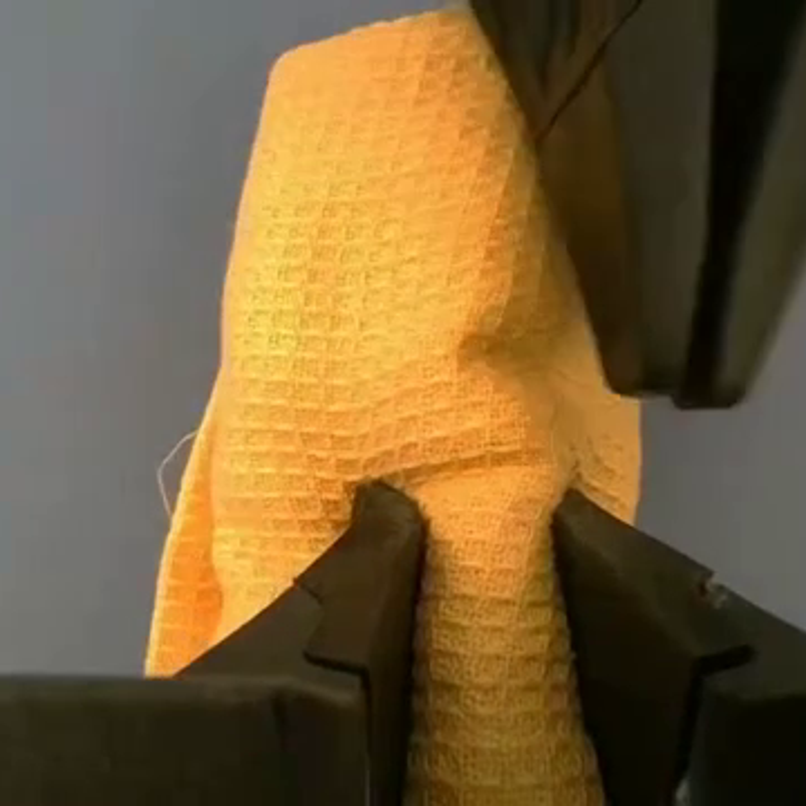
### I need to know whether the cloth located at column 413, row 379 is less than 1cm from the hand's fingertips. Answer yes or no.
no

